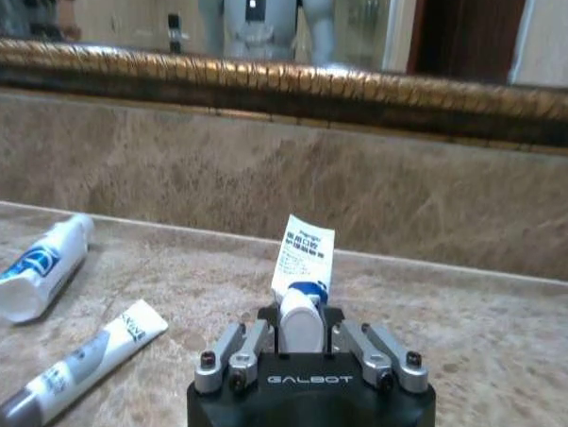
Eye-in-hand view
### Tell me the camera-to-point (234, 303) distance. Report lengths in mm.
310 millimetres.

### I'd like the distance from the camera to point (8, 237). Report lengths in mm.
381 millimetres.

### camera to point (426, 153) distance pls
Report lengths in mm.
390 millimetres.

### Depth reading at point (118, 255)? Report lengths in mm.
369 millimetres.

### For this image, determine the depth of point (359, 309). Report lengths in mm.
320 millimetres.

